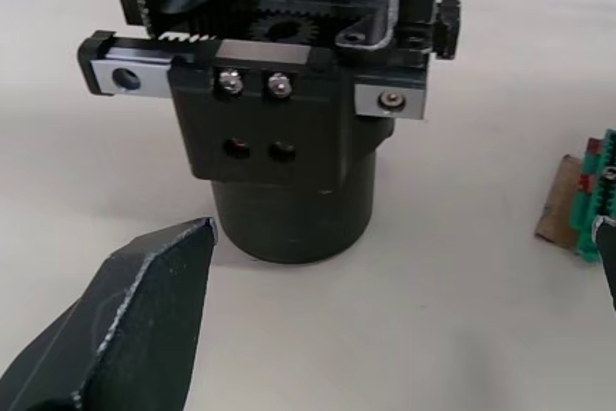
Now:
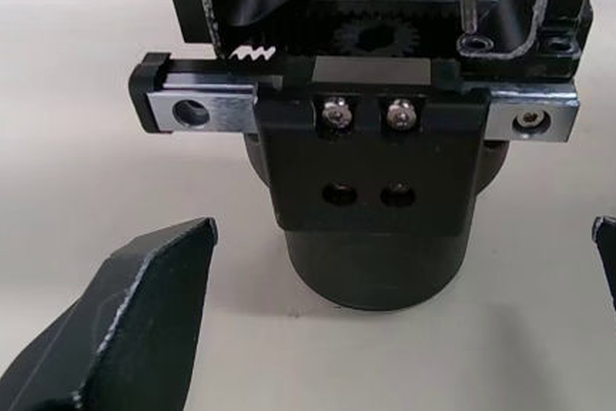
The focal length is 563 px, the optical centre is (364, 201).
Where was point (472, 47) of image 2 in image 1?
[347, 40]
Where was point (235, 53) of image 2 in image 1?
[166, 35]
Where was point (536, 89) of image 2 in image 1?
[395, 75]
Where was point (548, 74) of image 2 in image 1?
[405, 65]
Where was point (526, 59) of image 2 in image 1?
[387, 51]
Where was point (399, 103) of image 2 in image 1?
[278, 76]
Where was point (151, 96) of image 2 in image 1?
[94, 63]
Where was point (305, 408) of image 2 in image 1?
[213, 336]
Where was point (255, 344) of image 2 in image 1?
hidden
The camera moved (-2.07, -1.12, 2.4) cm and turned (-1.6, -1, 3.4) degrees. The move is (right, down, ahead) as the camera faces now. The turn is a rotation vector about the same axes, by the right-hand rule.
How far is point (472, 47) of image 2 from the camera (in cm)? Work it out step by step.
In image 1: (347, 40)
Lens distortion: small
Corrected for the turn = (347, 40) rotated by (1.6, 1, -3.4) degrees = (347, 24)
Parallax in x = 347 - 472 = -125 px
Pixels from centre = 347 - 364 = -17 px
Depth = (focal length × move right - pixels from centre × move ahead) / parallax = (563 × (-2.07) - (-17) × 2.4) / (-125) = (-1165.41 - (-40.8)) / (-125) = -1124.61 / (-125) = 9.0 cm
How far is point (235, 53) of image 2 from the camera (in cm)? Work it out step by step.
In image 1: (166, 35)
Lens distortion: small
Corrected for the turn = (166, 35) rotated by (1.6, 1, -3.4) degrees = (165, 31)
Parallax in x = 165 - 235 = -70 px
Pixels from centre = 165 - 364 = -199 px
Depth = (focal length × move right - pixels from centre × move ahead) / parallax = (563 × (-2.07) - (-199) × 2.4) / (-70) = (-1165.41 - (-477.6)) / (-70) = -687.81 / (-70) = 9.8 cm
